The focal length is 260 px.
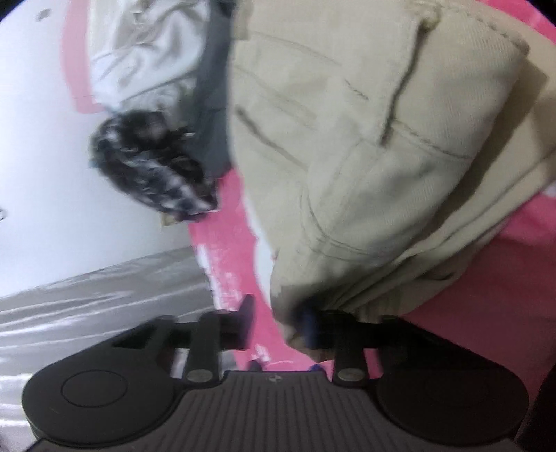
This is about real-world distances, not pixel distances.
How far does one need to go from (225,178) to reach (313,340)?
13.58 inches

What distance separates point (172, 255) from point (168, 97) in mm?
1320

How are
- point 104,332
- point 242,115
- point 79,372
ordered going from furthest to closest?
point 104,332 > point 242,115 > point 79,372

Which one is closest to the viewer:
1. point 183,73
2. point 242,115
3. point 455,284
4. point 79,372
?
point 79,372

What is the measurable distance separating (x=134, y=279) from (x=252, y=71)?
1.509m

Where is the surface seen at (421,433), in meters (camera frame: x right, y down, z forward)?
(0.028, 0.038, 0.034)

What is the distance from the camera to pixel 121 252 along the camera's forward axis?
141.9cm

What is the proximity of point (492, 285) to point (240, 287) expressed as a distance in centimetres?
36.6

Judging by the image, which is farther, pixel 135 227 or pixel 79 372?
pixel 135 227

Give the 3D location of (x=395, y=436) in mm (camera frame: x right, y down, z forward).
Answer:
(23, 38, 35)

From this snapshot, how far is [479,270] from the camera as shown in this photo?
0.336 feet

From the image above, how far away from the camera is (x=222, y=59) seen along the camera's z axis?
0.698 feet

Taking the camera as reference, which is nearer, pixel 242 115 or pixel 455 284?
pixel 455 284

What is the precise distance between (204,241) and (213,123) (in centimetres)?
32.8

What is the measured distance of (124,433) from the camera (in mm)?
32

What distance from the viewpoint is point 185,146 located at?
365 mm

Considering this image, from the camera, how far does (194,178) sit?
1.407 feet

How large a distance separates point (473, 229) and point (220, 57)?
262 mm

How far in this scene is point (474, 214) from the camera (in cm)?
8.2

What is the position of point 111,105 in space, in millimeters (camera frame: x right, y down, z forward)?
(-299, -237, 343)

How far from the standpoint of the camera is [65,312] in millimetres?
1063

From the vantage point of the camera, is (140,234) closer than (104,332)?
No

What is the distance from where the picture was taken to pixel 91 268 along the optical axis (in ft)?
4.327
